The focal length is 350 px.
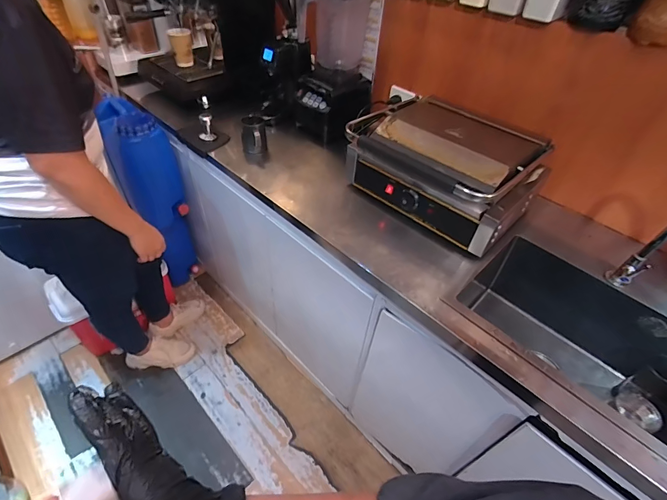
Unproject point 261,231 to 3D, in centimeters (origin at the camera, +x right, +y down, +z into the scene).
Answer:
(-22.9, -5.6, 110.7)

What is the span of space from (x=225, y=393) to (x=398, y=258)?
2.930 ft

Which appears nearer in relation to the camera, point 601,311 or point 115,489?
point 115,489

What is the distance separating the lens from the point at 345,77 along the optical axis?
1140 mm

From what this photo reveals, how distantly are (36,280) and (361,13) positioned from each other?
5.281ft

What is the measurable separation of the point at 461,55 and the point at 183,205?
3.683ft

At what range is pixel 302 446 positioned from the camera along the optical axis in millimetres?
1246

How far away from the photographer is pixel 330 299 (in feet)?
3.21

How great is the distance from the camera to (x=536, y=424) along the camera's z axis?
66.4 cm

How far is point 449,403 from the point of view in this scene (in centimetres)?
83.3

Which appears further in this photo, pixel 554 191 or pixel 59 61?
pixel 554 191

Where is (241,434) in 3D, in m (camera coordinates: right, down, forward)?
(-0.336, 0.670, 1.262)

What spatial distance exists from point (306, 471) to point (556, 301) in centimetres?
95.0

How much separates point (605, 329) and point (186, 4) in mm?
1640

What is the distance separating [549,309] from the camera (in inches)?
36.85

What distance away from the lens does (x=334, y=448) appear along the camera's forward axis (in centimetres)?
120.2

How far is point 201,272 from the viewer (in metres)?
1.78

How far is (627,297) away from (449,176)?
480 mm

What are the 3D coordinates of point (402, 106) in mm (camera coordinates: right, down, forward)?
(199, -419, 1049)

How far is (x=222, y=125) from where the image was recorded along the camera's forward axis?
1.45m

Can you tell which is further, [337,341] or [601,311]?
[337,341]

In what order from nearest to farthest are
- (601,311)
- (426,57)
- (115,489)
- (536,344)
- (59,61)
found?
(115,489) < (59,61) < (601,311) < (536,344) < (426,57)

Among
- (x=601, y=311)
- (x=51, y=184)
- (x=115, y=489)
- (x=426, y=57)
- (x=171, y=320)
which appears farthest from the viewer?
(x=171, y=320)
